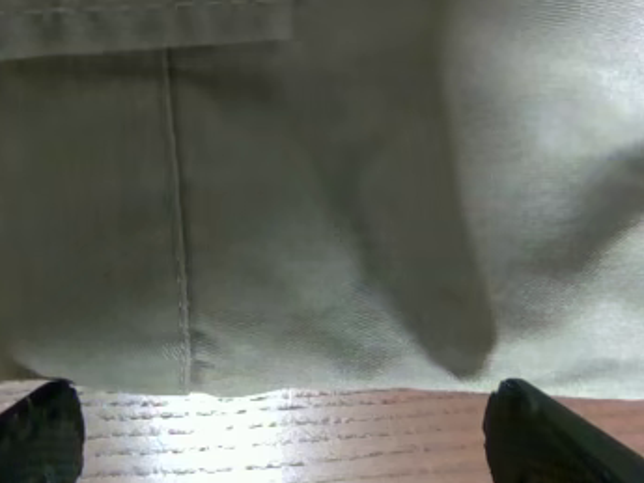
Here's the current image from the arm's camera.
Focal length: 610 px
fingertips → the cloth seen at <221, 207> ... 41 mm
